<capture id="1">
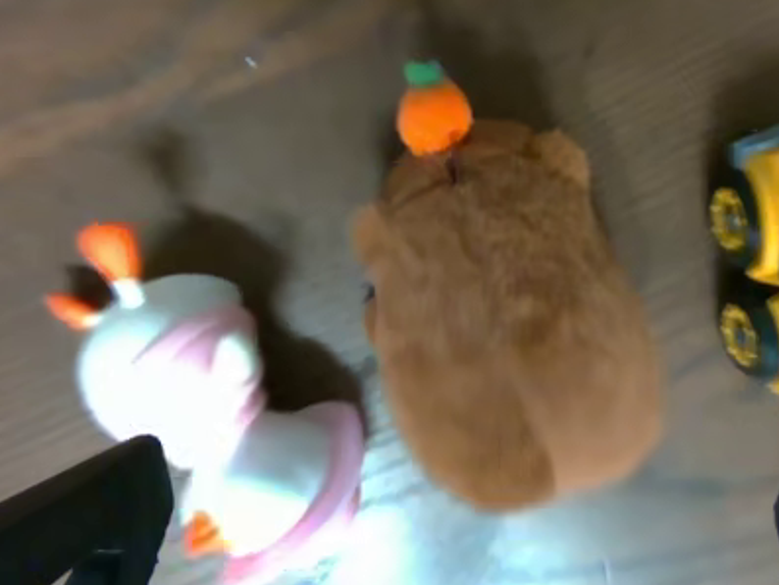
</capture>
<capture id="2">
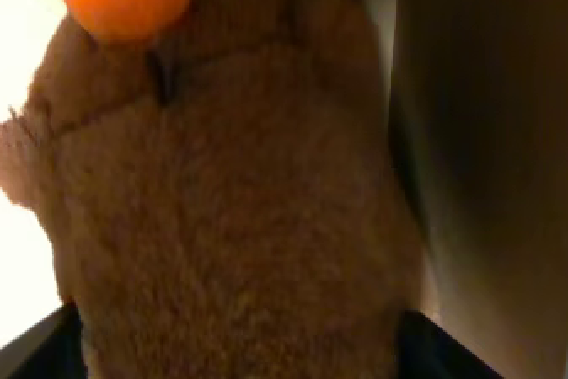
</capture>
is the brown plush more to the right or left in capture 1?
right
